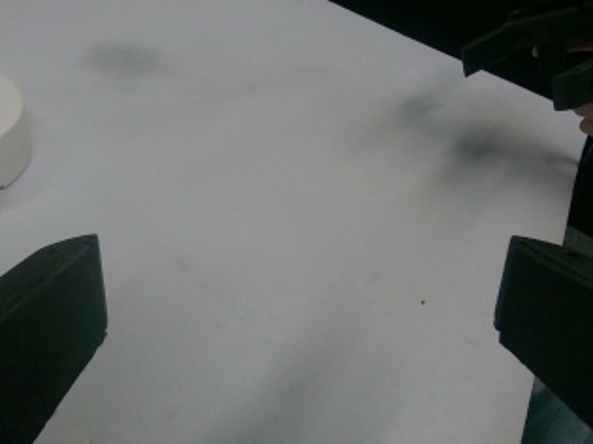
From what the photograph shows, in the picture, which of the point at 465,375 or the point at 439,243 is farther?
the point at 439,243

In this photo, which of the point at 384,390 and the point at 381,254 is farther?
the point at 381,254

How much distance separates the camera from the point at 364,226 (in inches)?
10.19

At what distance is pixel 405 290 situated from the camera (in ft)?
0.76

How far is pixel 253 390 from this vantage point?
0.542ft

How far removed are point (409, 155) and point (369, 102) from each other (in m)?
0.08

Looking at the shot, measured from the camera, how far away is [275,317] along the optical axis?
0.19 metres

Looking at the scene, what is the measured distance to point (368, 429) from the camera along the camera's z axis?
0.552ft

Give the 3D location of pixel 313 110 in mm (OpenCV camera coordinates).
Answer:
(14, -95, 348)

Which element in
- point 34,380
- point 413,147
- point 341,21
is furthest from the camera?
point 341,21

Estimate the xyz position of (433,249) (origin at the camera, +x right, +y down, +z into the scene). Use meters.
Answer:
(0.085, 0.017, 0.263)

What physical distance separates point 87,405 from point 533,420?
0.20 meters

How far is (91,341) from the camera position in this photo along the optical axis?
7.9 centimetres

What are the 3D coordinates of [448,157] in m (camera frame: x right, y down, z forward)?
(0.127, -0.055, 0.354)

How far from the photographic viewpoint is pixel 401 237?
262 mm

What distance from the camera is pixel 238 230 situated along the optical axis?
0.23m

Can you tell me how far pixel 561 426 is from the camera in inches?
7.92

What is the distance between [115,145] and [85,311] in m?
0.19

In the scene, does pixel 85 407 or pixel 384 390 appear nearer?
pixel 85 407

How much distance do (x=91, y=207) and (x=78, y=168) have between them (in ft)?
0.11

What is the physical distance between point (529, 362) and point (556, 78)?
22.6cm

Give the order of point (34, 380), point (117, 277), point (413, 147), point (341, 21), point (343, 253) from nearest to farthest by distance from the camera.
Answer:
point (34, 380), point (117, 277), point (343, 253), point (413, 147), point (341, 21)

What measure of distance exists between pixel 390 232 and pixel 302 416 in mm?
135
